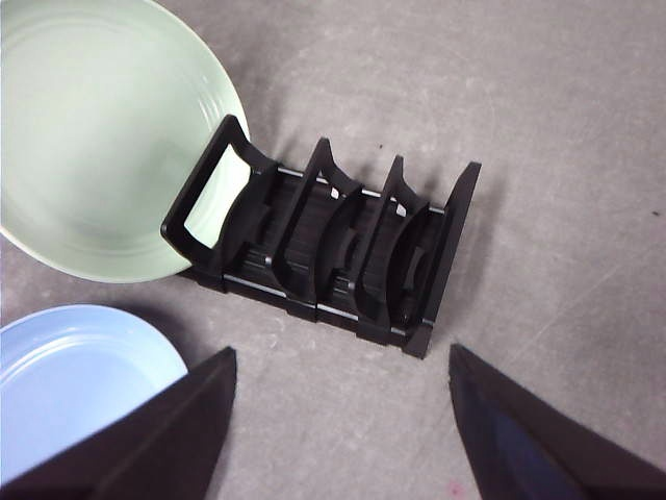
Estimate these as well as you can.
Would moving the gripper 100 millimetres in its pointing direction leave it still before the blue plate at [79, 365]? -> yes
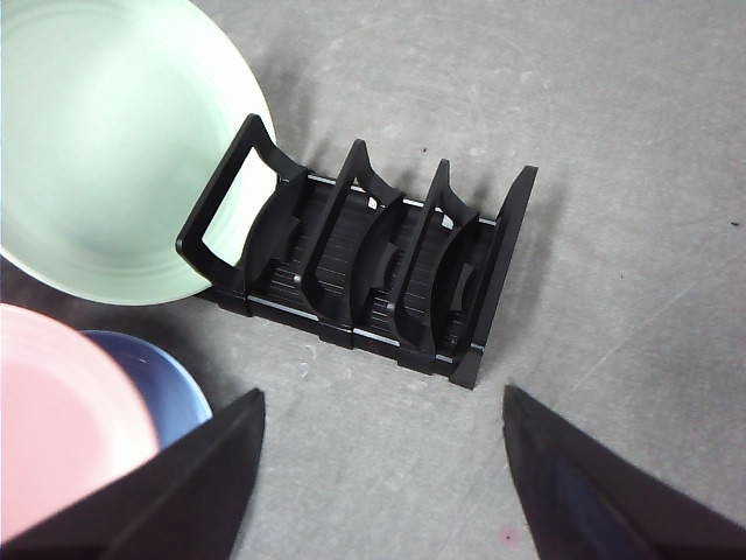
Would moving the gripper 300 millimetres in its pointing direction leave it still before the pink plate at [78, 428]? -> no
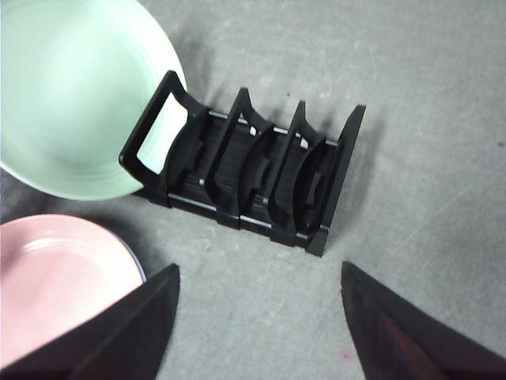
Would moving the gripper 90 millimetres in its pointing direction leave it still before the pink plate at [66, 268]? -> yes
